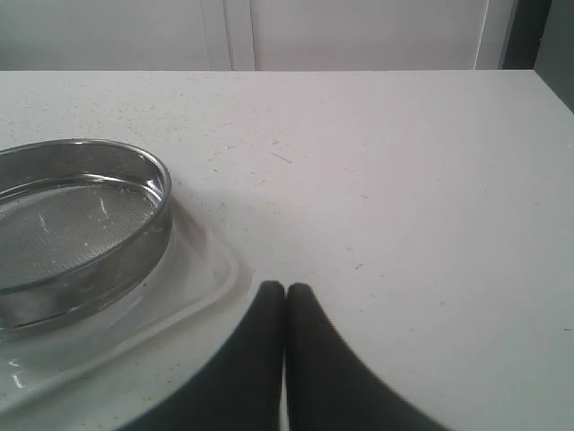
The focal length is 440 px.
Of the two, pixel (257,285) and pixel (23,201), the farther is pixel (23,201).
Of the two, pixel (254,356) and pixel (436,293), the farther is pixel (436,293).
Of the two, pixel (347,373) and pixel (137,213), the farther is pixel (137,213).
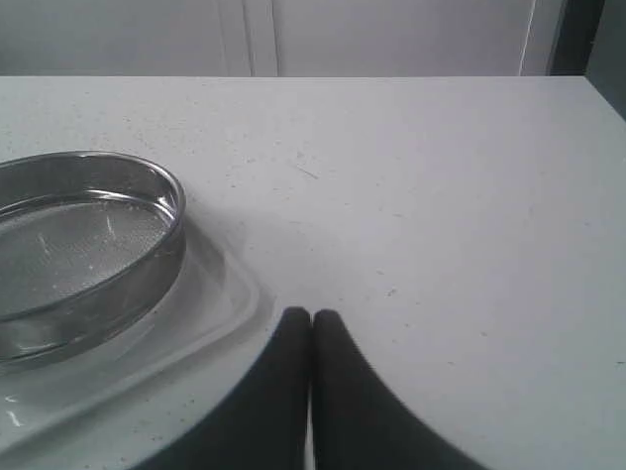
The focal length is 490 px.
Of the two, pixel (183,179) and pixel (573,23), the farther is pixel (573,23).
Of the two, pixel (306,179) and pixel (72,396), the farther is pixel (306,179).
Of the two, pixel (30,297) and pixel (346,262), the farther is pixel (346,262).
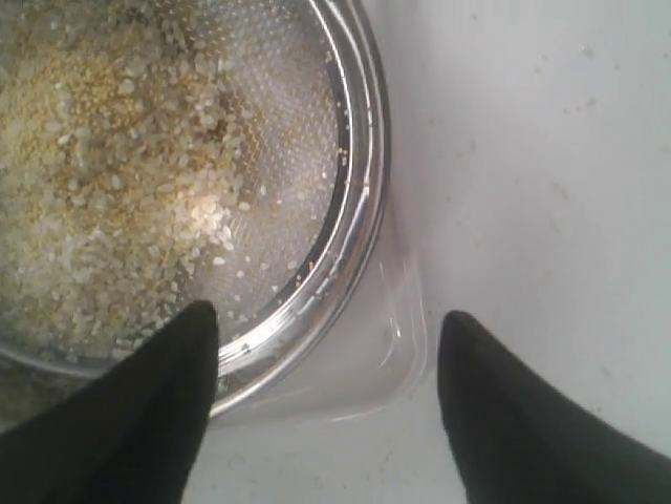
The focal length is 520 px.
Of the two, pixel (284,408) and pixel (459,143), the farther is pixel (459,143).
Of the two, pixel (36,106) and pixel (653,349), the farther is pixel (653,349).
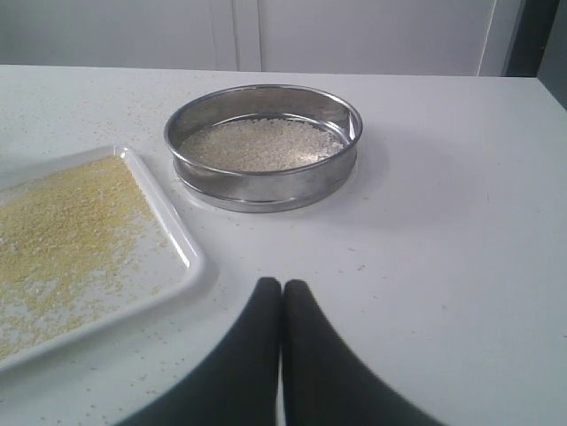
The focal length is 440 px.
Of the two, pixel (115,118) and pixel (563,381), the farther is pixel (115,118).
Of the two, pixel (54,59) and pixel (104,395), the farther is pixel (54,59).
